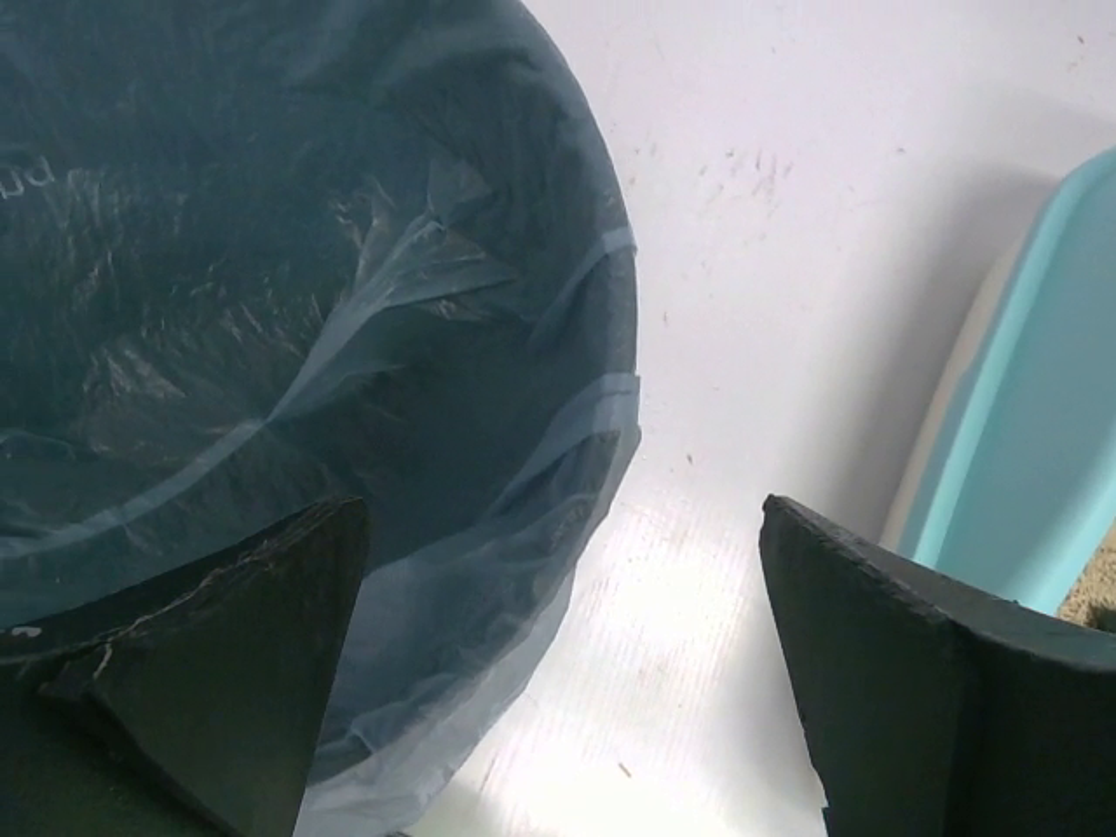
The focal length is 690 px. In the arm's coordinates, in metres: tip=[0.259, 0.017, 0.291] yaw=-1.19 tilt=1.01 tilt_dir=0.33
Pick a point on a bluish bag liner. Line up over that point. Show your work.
Bluish bag liner: at (316, 239)
Going straight down, the gripper lands at: (557, 508)
Offset right in the image ≈ -0.100 m
Offset up in the image ≈ 0.121 m
Image right, in the arm's axes = (cos(yaw), sin(yaw)) = (cos(-1.19), sin(-1.19)) = (0.372, -0.928)
Image up, in the arm's axes = (-sin(yaw), cos(yaw)) = (0.928, 0.372)
Move = offset right × image right + offset up × image up = -0.100 × (0.372, -0.928) + 0.121 × (0.928, 0.372) = (0.075, 0.138) m
Target = tip + move = (0.259, 0.017) + (0.075, 0.138) = (0.334, 0.155) m
Length of the move = √(0.075² + 0.138²) = 0.157 m
Lined up to begin with (within 0.02 m)? 0.157 ≥ 0.02, so no
